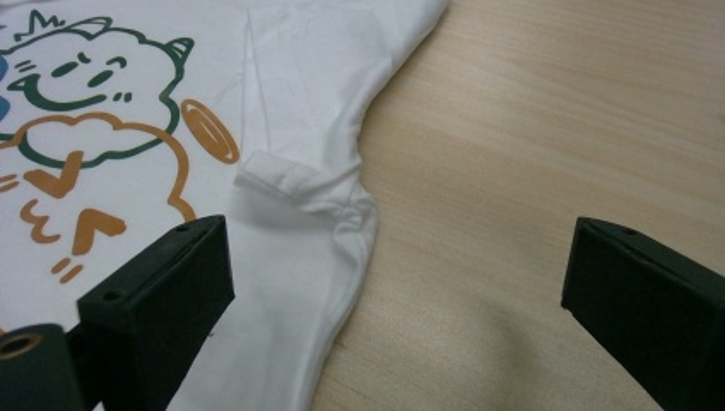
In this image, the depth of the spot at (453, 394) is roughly 10.5 centimeters.
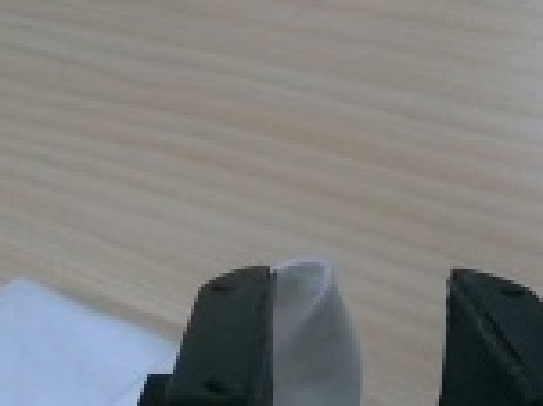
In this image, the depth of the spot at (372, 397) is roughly 18.9 centimeters.
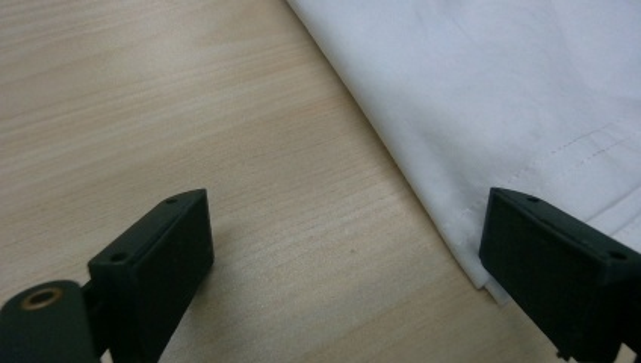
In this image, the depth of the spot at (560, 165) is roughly 11.6 centimeters.
